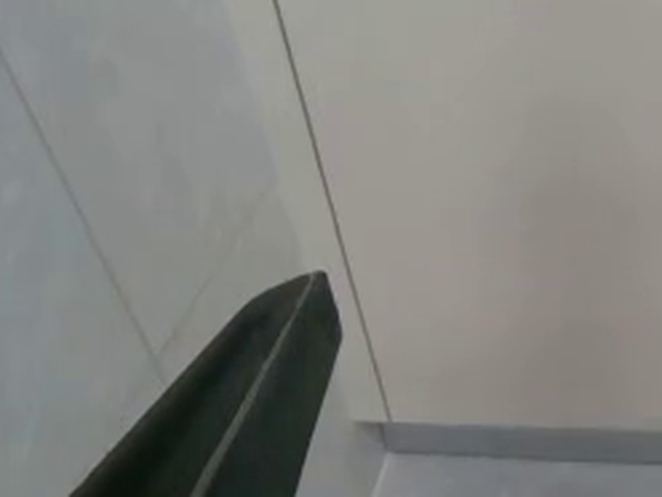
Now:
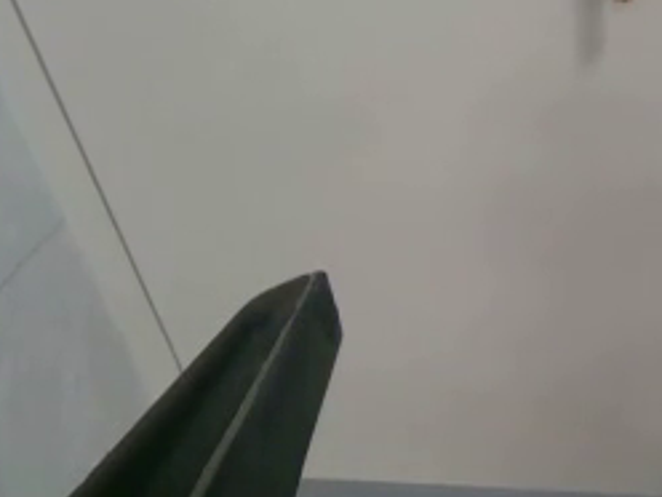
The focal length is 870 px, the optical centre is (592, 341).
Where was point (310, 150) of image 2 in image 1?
[522, 103]
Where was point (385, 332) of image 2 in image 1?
[565, 278]
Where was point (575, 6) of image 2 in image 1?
out of view
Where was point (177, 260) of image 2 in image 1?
[379, 212]
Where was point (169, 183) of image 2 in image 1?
[385, 137]
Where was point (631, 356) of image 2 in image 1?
out of view
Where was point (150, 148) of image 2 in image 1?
[372, 104]
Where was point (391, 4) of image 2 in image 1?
out of view
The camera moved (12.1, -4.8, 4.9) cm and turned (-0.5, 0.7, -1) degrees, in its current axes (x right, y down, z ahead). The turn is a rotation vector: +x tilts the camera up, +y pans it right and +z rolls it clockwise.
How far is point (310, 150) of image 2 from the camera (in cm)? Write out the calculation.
In image 1: (522, 103)
Lens distortion: small
With the camera's turn undone = (522, 103) rotated by (0.5, -0.7, 1) degrees = (515, 93)
Parallax in x = 515 − 310 = 205 px
Pixels from centre = 515 − 592 = -77 px
Depth = (focal length × move right − pixels from centre × move ahead) ÷ parallax = (870 × 12.1 − (-77) × 4.9) ÷ 205 = (10527 − (-377.3)) ÷ 205 = 10904.3 ÷ 205 = 53.2 cm
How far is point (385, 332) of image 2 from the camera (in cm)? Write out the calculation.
In image 1: (565, 278)
Lens distortion: small
With the camera's turn undone = (565, 278) rotated by (0.5, -0.7, 1) degrees = (556, 270)
Parallax in x = 556 − 385 = 171 px
Pixels from centre = 556 − 592 = -36 px
Depth = (focal length × move right − pixels from centre × move ahead) ÷ parallax = (870 × 12.1 − (-36) × 4.9) ÷ 171 = (10527 − (-176.4)) ÷ 171 = 10703.4 ÷ 171 = 62.6 cm
